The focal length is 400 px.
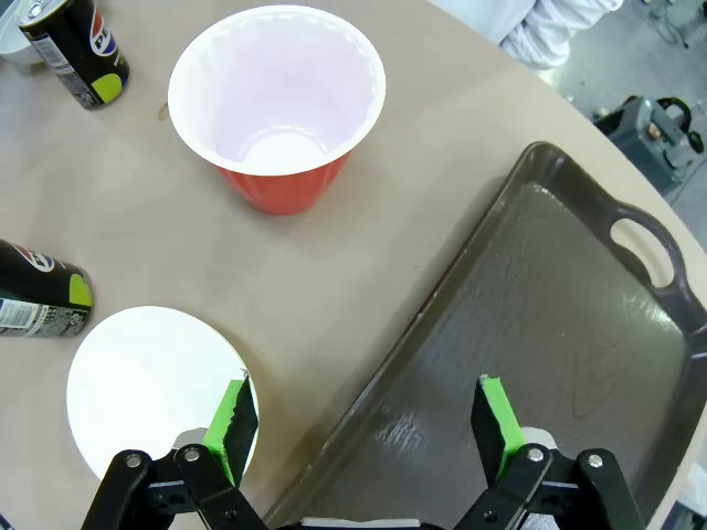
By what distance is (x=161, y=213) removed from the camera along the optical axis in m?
0.247

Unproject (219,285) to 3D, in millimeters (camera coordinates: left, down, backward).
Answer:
(89, 7, -246)

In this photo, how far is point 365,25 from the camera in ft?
0.963

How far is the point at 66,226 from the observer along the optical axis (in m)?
0.236

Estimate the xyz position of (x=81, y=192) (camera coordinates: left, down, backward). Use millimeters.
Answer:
(205, -60, -241)

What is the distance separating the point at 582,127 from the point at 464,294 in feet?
0.659

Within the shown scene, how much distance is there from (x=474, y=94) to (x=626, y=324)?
22.7cm

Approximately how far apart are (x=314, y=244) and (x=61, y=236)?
18.9 cm

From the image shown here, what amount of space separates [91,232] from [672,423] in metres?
0.508

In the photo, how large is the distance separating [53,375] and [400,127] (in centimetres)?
31.1

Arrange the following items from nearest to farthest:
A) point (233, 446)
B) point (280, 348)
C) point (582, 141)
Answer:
1. point (233, 446)
2. point (280, 348)
3. point (582, 141)

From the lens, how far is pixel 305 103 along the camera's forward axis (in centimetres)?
23.6

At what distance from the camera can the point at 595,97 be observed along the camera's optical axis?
131.9cm

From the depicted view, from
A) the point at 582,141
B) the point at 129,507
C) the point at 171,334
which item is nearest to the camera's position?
the point at 129,507

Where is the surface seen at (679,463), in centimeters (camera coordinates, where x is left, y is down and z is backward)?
(-28.3, 16.7, -24.2)

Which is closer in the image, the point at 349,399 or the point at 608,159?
the point at 349,399

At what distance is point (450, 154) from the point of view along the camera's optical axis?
0.282 metres

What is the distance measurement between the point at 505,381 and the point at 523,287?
6.8cm

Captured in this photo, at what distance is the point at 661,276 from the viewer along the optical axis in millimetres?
293

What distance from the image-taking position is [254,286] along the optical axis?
0.816 feet

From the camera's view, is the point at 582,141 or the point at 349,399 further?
the point at 582,141

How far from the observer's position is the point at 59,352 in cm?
22.1
